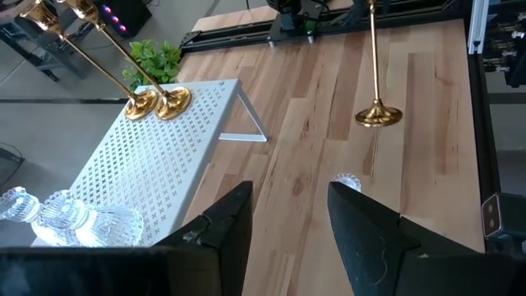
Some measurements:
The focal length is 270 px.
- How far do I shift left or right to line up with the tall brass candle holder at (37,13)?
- left 28.9 cm
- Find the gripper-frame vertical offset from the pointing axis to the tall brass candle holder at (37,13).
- up 10.3 cm
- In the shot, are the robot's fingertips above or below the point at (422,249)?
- above
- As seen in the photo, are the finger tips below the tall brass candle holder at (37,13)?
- yes
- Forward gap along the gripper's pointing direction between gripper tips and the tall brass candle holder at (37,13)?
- about 26.2 cm
